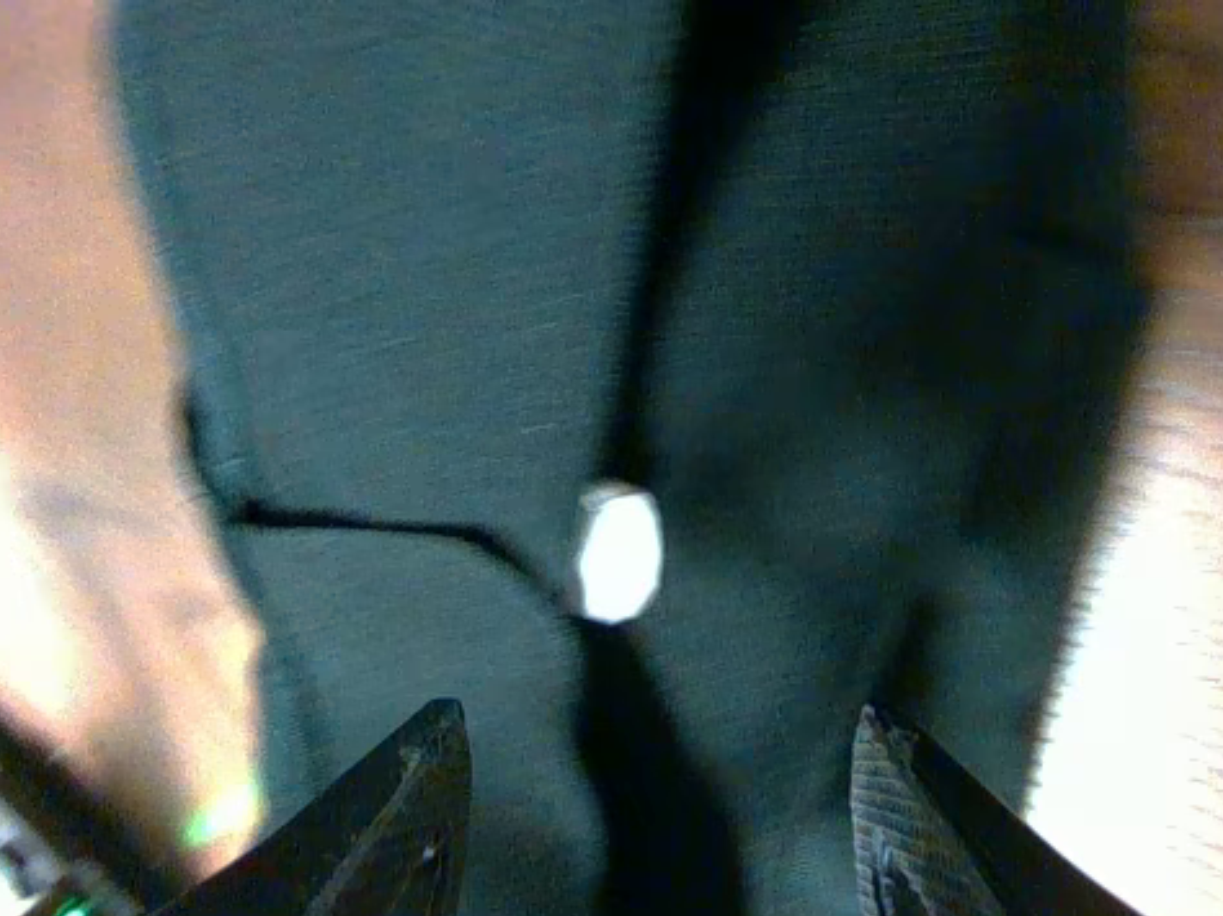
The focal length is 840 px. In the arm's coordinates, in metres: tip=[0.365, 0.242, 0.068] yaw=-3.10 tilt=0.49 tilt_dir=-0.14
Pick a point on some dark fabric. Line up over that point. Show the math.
Dark fabric: pixel (948, 429)
Where the gripper would land: (832, 553)
Offset right in the image ≈ 0.016 m
Offset up in the image ≈ 0.023 m
Image right, in the arm's axes = (cos(yaw), sin(yaw)) = (cos(-3.10), sin(-3.10)) = (-0.999, -0.042)
Image up, in the arm's axes = (-sin(yaw), cos(yaw)) = (0.042, -0.999)
Move = offset right × image right + offset up × image up = 0.016 × (-0.999, -0.042) + 0.023 × (0.042, -0.999) = (-0.015, -0.024) m
New position = tip + move = (0.365, 0.242) + (-0.015, -0.024) = (0.350, 0.218) m
Distance to move = √((-0.015)² + (-0.024)²) = 0.028 m
Lined up before moving (within 0.02 m)? 0.028 ≥ 0.02, so no
